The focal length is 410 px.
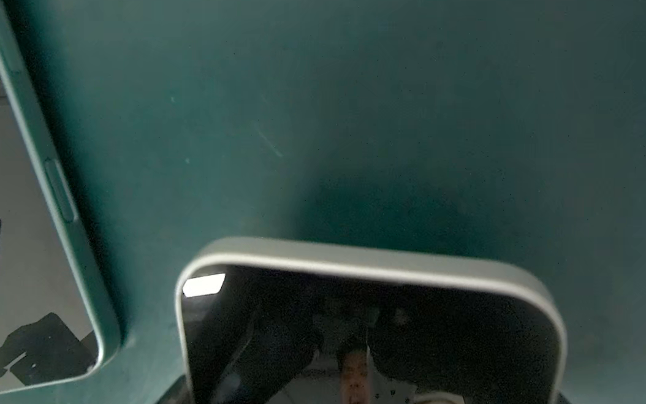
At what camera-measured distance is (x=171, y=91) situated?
115 mm

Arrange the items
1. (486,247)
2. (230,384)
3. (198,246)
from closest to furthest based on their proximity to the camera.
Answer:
(230,384) → (486,247) → (198,246)

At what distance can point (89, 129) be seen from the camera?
12.5cm

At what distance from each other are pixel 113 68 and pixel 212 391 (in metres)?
0.086

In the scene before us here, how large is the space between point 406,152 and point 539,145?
0.102 ft

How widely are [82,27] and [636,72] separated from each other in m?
0.141

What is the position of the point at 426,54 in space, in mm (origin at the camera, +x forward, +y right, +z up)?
(94, 25, 33)

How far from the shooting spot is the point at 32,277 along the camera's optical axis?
0.432 feet

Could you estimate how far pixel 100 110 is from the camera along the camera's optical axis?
0.122 metres

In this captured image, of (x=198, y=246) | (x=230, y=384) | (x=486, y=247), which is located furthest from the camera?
(x=198, y=246)

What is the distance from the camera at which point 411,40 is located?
9.4 centimetres

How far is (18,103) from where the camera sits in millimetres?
117

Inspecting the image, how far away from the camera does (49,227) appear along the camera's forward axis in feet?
0.411

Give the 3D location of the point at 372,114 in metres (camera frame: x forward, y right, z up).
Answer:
(0.101, 0.013, 0.021)

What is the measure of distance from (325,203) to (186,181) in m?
0.041

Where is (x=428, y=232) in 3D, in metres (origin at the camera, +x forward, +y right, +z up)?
(0.103, 0.027, -0.007)

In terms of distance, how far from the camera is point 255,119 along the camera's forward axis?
0.110 m

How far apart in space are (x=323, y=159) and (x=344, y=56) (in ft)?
0.081

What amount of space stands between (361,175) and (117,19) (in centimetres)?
7.8

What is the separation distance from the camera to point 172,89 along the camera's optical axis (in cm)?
11.4

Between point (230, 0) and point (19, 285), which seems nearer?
point (230, 0)
